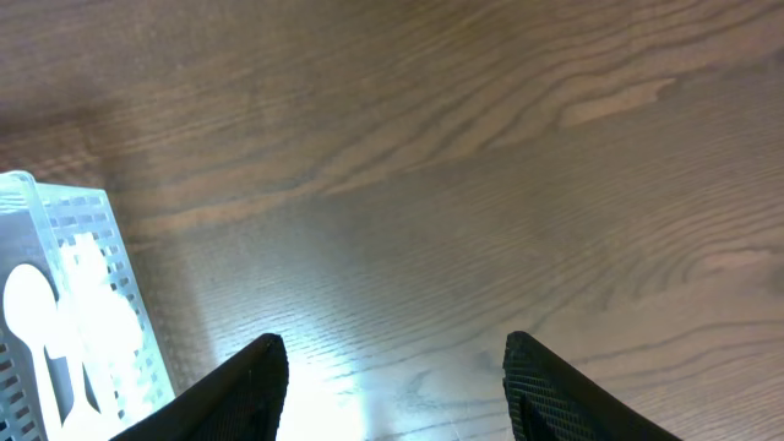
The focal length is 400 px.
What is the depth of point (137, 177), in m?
0.33
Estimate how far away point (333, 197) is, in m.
0.35
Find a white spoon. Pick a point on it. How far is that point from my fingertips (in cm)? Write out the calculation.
Where the fingertips would meet: at (387, 364), depth: about 9.5 cm
White spoon: at (28, 295), depth: about 32.1 cm
Forward = object depth - fingertip depth = 32.1 - 9.5 = 22.6 cm
Right of the fingertips: about -29.3 cm
Down from the fingertips: about 2.8 cm
Distance = sqrt(forward^2 + right^2 + down^2) = sqrt(22.6^2 + (-29.3)^2 + 2.8^2) = 37.1 cm
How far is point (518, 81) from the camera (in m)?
0.36
